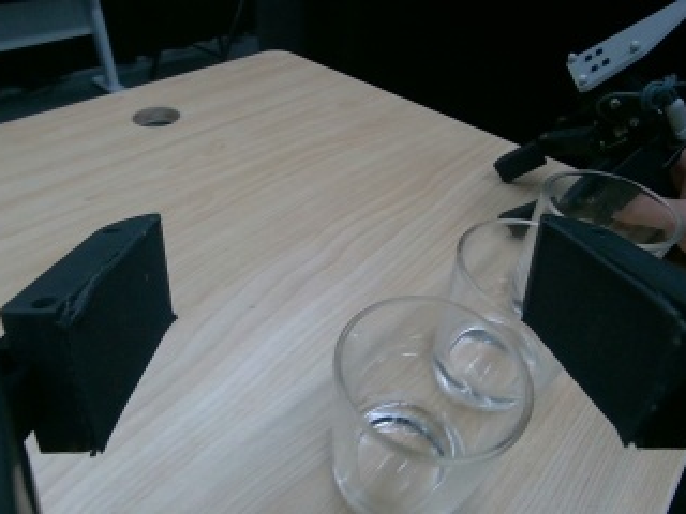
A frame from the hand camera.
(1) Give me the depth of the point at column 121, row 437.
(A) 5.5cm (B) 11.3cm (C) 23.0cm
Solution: (C) 23.0cm
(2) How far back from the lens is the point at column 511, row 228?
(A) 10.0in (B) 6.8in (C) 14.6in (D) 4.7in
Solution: (A) 10.0in
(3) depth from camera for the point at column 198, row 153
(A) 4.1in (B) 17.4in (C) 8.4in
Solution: (B) 17.4in
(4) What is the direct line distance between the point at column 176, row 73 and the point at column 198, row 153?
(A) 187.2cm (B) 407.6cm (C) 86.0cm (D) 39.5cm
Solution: (A) 187.2cm
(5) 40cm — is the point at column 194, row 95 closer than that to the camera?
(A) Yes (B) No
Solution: (B) No
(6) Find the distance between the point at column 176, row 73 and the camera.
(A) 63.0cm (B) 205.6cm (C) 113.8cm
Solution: (B) 205.6cm
